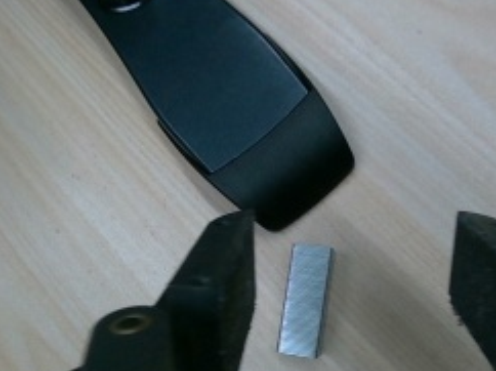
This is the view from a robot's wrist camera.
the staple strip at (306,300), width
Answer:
12 mm
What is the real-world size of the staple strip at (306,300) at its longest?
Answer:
33 mm
